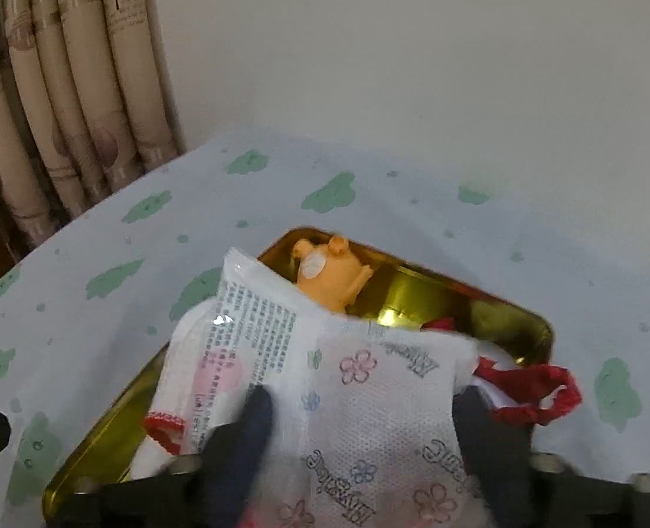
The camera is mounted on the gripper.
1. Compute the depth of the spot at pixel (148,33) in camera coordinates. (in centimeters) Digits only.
52.7
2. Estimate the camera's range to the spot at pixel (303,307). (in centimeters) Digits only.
14.5
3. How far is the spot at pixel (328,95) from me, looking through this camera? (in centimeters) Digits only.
40.0
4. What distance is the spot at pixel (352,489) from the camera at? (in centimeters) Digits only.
9.1
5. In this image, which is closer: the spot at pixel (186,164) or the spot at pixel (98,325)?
spot at pixel (98,325)
